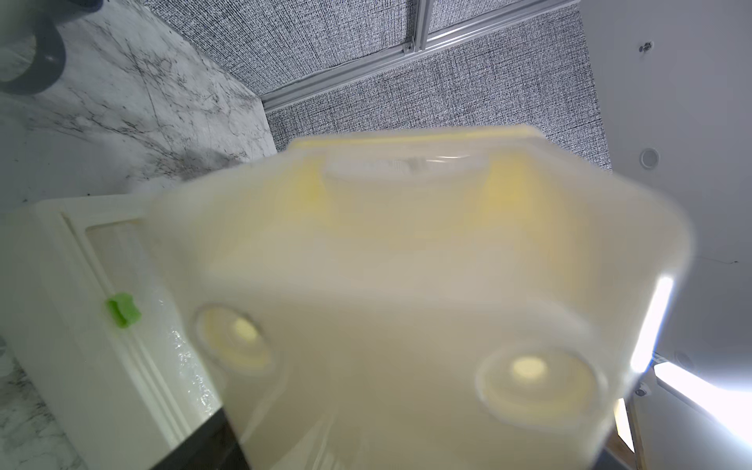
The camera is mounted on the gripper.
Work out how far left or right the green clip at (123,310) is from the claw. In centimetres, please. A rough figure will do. I'd say 18 centimetres to the left.
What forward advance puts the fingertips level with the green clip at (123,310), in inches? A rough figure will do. I'd say 3 inches.
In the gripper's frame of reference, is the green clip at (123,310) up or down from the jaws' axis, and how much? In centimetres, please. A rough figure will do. Move 4 centimetres down.
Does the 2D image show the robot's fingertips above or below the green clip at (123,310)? In the 2D image, the robot's fingertips are below the green clip at (123,310).
